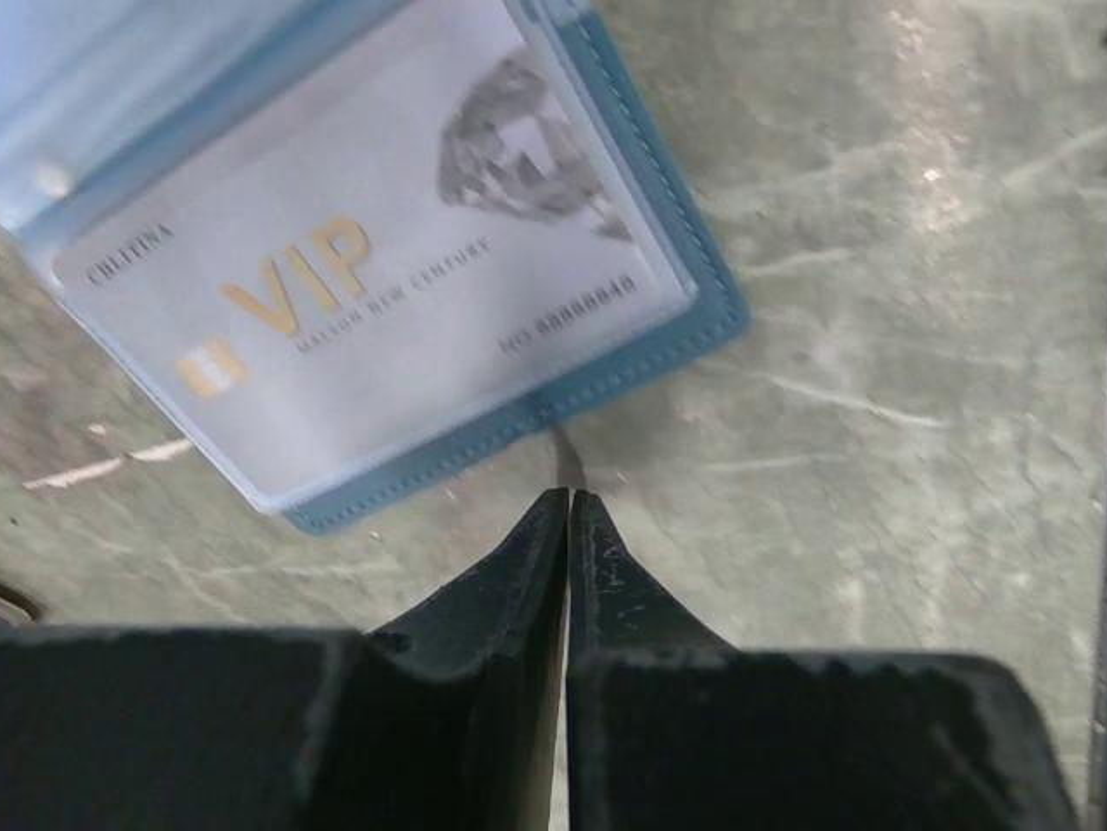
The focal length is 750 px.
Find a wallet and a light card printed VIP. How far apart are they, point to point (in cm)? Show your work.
Wallet: at (336, 198), depth ≈ 11.4 cm
Light card printed VIP: at (376, 264), depth ≈ 11.9 cm
Offset across the image ≈ 1.0 cm
Depth offset = 11.9 − 11.4 = 0.5 cm
Total distance = √(offset across the image² + depth offset²) = √(1.0² + 0.5²) = 1.1 cm
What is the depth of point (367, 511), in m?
0.159
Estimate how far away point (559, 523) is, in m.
0.126
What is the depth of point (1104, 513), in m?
0.158
